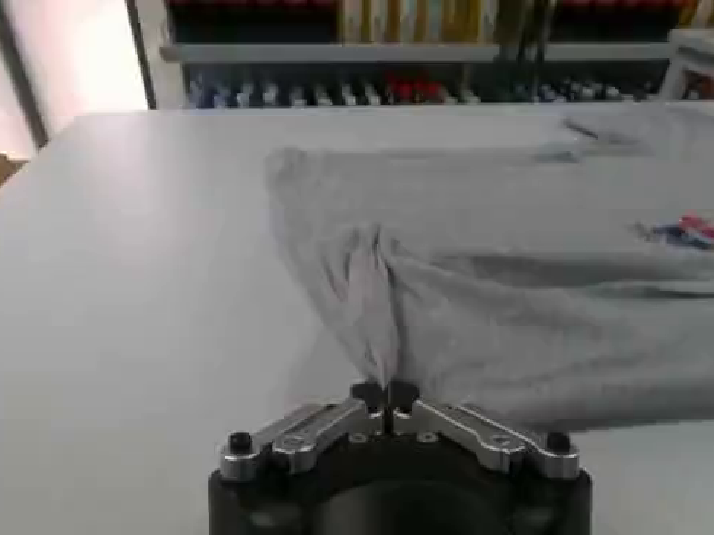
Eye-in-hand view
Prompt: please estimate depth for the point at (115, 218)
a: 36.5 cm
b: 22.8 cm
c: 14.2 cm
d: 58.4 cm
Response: a

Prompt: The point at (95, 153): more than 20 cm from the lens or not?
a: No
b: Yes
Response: b

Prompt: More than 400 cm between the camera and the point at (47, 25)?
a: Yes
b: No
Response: b

